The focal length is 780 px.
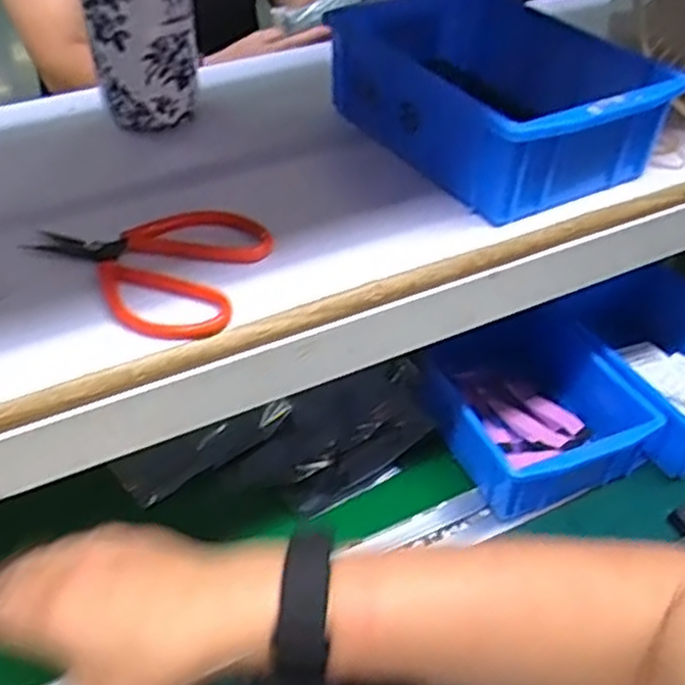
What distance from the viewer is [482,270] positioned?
438 mm

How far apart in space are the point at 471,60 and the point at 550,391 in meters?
0.27

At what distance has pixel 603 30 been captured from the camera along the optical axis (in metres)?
0.64

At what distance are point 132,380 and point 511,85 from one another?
35.8 cm

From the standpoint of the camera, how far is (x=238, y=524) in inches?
22.22

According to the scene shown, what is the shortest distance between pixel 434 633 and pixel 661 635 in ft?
0.32

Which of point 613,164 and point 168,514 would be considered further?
point 168,514

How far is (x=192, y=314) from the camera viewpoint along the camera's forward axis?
14.76 inches

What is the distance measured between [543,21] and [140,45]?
0.27m

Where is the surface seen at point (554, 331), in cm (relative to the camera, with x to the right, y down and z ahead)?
(17.2, -0.9, 63.8)

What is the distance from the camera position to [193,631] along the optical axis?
0.35m

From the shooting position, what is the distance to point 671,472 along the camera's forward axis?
599mm

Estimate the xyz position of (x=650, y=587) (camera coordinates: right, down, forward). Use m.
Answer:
(0.137, 0.109, 0.345)

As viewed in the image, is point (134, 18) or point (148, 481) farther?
point (148, 481)

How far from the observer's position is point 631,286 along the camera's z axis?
0.72 m

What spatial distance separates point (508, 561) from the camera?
0.36 meters

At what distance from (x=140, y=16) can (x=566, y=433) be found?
1.401 ft

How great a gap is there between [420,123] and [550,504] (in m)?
0.29

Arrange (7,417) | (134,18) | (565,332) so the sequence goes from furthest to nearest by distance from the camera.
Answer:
(565,332) > (134,18) > (7,417)

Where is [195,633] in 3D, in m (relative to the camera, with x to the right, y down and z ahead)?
(-0.067, 0.133, 0.345)

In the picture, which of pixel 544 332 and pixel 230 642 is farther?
pixel 544 332

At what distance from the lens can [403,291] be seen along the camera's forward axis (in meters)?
0.42

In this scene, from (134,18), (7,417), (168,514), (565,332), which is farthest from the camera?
(565,332)
